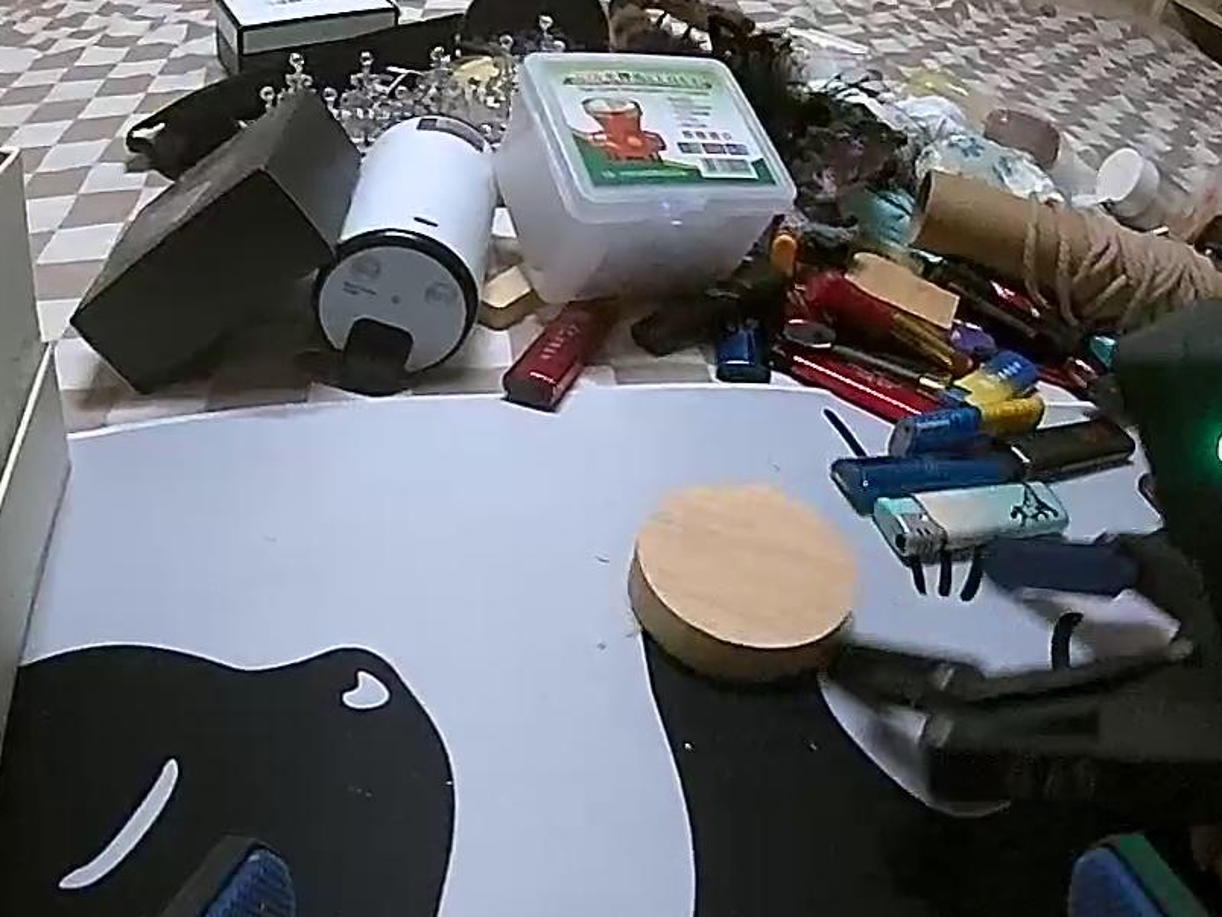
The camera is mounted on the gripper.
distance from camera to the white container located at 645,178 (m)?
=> 0.328 meters.
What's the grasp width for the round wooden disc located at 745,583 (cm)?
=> 6.8 centimeters.
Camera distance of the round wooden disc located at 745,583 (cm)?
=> 27.0 centimeters.
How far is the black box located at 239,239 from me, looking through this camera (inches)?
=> 11.0 inches.
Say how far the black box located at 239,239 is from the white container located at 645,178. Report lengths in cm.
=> 15.0 centimeters.
